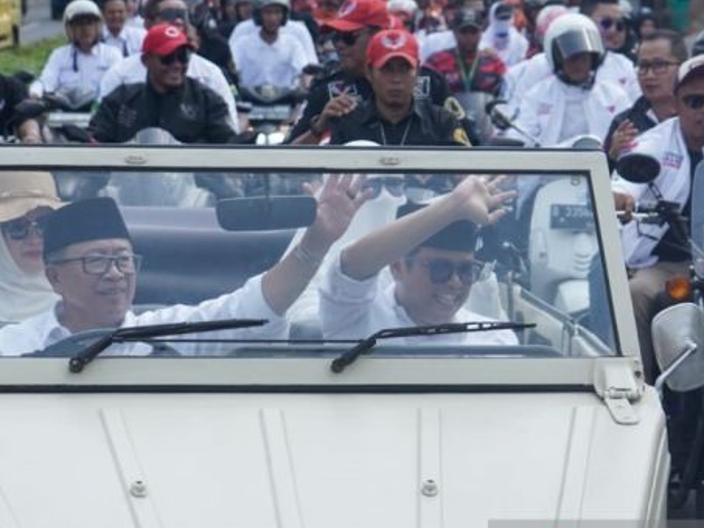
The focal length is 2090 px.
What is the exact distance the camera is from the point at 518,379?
14.6 ft

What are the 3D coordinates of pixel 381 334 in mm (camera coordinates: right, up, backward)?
(62, -149, -4434)

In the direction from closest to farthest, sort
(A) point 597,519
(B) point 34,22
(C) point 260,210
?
(A) point 597,519, (C) point 260,210, (B) point 34,22

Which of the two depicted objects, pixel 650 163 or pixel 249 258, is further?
pixel 650 163

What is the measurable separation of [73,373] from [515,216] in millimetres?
1060

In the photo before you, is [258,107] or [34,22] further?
[34,22]

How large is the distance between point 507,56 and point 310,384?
14.2m

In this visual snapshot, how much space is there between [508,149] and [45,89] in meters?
9.48

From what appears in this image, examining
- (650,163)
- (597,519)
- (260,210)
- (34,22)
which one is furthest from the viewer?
(34,22)

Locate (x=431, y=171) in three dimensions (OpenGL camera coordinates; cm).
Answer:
(18, 21, -473)

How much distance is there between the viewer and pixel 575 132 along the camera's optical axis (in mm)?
11365

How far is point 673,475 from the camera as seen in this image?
23.0ft

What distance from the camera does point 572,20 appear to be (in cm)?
1149

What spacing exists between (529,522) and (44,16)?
53080 mm

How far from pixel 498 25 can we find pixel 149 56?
873 centimetres

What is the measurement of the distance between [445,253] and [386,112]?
3.70 meters

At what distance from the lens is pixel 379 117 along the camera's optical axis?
8338 millimetres

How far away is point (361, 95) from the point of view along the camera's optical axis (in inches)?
368

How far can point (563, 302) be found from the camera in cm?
465

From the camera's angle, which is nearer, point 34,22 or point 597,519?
point 597,519

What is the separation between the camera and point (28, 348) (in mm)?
4509

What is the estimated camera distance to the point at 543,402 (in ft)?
14.4

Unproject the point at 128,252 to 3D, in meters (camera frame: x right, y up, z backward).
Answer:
(-0.50, 0.03, -4.63)
